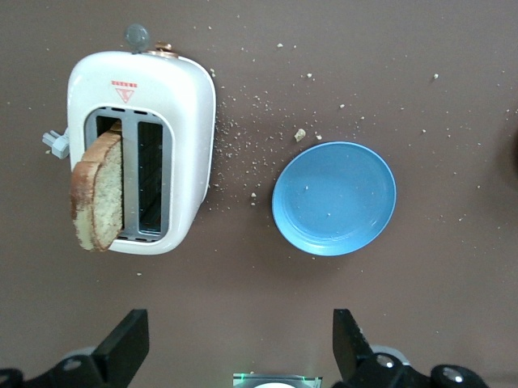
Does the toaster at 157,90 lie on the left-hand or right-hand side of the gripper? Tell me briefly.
Measured against the claw, the toaster at 157,90 lies left.
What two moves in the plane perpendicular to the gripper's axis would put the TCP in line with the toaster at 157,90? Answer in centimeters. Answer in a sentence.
It's 9.0 cm to the left and 15.2 cm up in the gripper's frame.
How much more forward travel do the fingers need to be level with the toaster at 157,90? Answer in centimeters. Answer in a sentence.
The gripper's remaining advance to be level with the toaster at 157,90 is 14.8 cm.
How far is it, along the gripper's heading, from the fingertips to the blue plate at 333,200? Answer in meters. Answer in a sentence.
Looking down the gripper's axis, the fingertips are behind the blue plate at 333,200 by 0.359 m.
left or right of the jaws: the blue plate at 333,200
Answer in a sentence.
Aligning the TCP with the blue plate at 333,200 requires a shift to the right.
